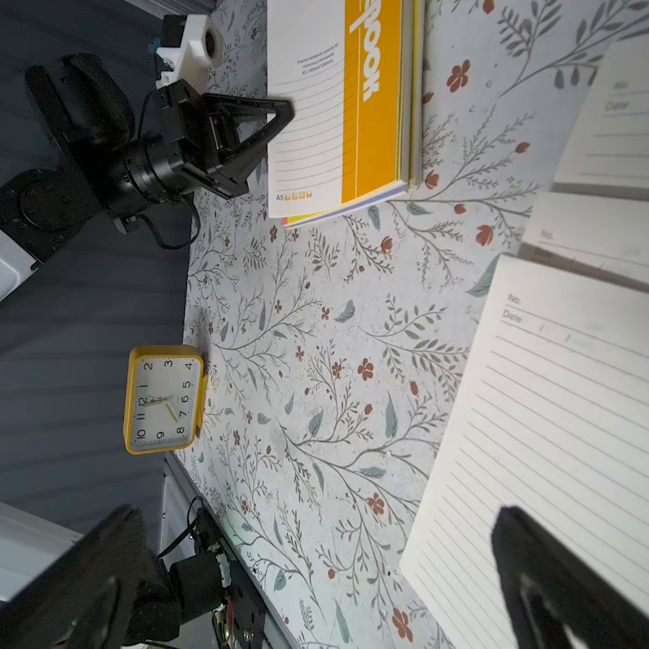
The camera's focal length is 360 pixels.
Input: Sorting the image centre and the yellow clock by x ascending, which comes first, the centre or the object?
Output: The object.
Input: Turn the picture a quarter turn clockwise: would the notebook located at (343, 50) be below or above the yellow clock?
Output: Below.
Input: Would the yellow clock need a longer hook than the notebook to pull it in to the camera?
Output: Yes.
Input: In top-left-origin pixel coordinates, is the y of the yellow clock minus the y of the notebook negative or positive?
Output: Positive.
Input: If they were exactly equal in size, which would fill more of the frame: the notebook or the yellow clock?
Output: The notebook.
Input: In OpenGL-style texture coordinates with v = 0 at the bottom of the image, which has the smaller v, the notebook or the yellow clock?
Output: The yellow clock.
